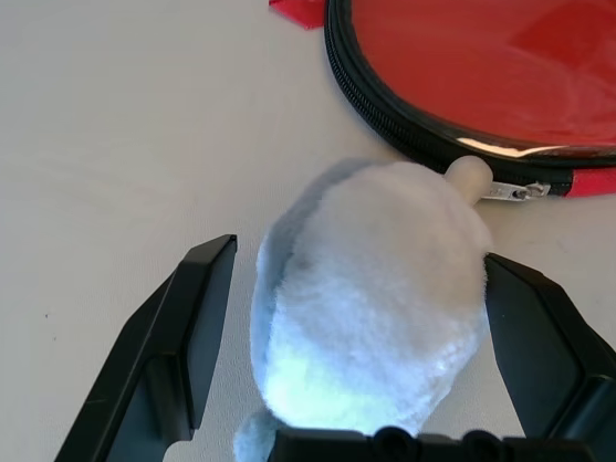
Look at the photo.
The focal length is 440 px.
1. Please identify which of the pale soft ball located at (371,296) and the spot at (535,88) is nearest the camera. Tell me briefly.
The pale soft ball located at (371,296) is closer.
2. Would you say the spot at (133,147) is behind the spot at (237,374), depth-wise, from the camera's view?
yes
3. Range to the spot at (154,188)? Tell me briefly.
It's about 20.0 centimeters away.
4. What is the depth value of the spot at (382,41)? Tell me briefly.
Around 20.0 centimeters.
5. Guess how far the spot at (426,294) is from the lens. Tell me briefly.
Roughly 11.5 centimeters from the viewpoint.
